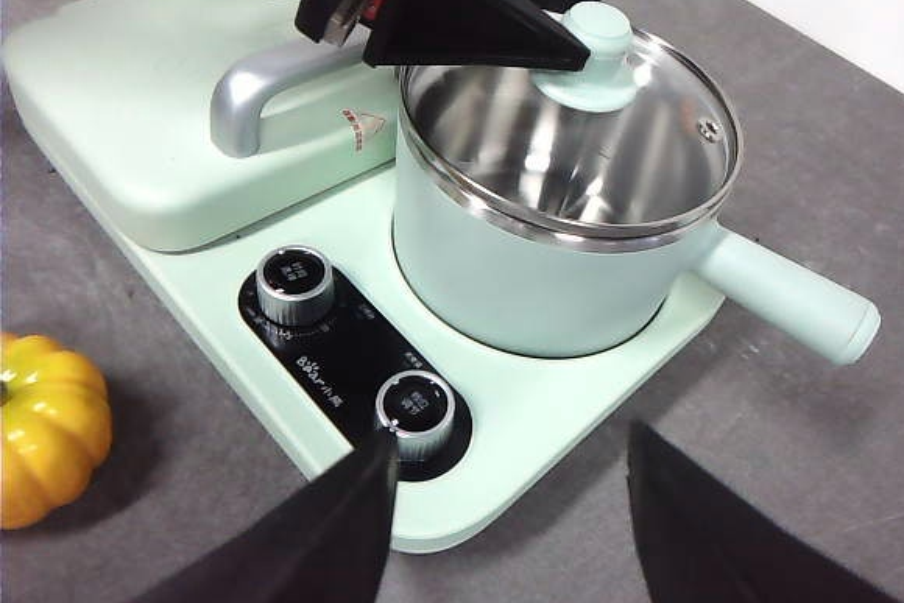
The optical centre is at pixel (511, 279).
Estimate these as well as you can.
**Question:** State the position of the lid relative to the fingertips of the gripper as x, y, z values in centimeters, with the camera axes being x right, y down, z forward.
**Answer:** (7.2, -11.4, 21.5)

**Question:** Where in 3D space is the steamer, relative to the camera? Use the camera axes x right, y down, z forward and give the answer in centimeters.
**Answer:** (0.8, -0.5, 28.5)

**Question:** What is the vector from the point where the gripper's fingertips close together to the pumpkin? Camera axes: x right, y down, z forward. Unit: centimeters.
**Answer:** (-18.6, 3.0, 15.9)

